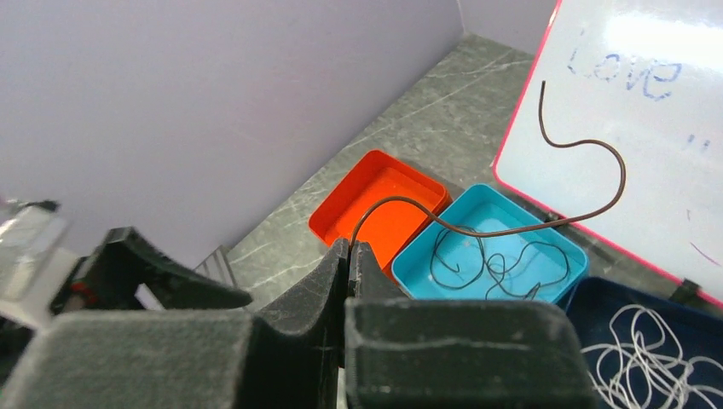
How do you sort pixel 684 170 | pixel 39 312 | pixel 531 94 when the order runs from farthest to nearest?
1. pixel 531 94
2. pixel 684 170
3. pixel 39 312

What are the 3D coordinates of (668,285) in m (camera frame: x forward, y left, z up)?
(0.414, -0.339, -0.093)

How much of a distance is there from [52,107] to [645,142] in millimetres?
745

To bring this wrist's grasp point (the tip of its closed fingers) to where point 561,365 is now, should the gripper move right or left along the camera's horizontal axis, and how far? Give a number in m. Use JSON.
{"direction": "right", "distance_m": 0.022}

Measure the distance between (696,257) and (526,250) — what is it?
17.6cm

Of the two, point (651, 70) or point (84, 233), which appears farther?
point (84, 233)

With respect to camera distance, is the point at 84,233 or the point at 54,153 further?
the point at 84,233

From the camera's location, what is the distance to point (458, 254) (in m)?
0.544

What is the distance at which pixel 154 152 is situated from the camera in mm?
606

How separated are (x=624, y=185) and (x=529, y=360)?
47.3 cm

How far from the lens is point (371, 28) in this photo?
690mm

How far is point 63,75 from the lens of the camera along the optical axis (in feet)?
1.610

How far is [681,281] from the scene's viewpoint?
381mm

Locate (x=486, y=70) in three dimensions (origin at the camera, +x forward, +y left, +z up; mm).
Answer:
(709, -228, 255)

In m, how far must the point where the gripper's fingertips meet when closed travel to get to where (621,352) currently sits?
0.398

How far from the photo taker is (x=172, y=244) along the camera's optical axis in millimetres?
714

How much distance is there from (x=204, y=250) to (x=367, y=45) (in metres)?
0.525

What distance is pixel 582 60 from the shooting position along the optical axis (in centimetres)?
43.4

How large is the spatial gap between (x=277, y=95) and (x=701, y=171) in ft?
1.971

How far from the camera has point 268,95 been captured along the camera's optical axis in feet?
2.147

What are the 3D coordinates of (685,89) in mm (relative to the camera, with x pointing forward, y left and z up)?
(365, -316, 114)

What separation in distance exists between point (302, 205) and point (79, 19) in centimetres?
43.7

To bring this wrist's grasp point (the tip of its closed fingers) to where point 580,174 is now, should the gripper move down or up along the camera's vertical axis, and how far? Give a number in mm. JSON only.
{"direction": "up", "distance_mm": 54}

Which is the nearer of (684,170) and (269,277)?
(684,170)

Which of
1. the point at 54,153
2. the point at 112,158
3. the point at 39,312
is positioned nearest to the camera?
the point at 39,312

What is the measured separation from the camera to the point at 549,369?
1.18 inches

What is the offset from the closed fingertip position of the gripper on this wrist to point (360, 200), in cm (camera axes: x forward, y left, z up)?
(53.2, 0.9, 2.3)
